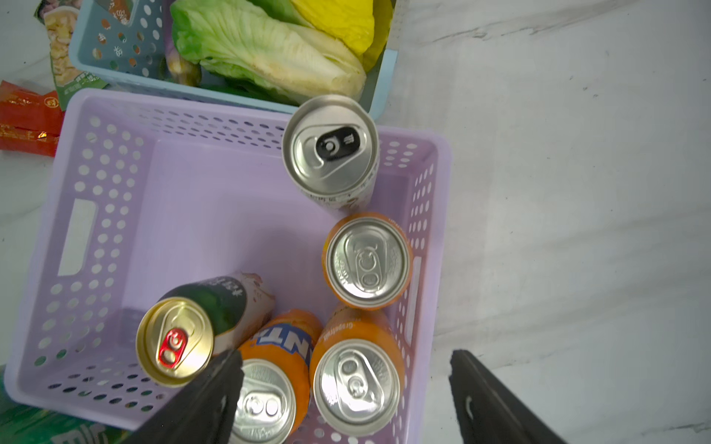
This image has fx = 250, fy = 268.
Input: Does the basket at (96, 172) or the spot at pixel (442, 32) sit farther from the camera?
Output: the spot at pixel (442, 32)
Input: camera to the spot at pixel (188, 410) distance pls
Output: 2.6 inches
Input: I need to know: is the spot at pixel (180, 416) over 5 inches from the camera? Return a boolean.
Output: false
Input: So how far is the basket at (96, 172) from the spot at pixel (180, 416)?
Output: 11.3 inches
Input: Looking at this photo, what's the depth of the spot at pixel (168, 300)?
Output: 6.7 inches
Input: Tell me the distance between the camera and the spot at pixel (57, 157).
Output: 8.7 inches
Input: Give me the range from the camera to the spot at pixel (273, 349).
Output: 6.7 inches
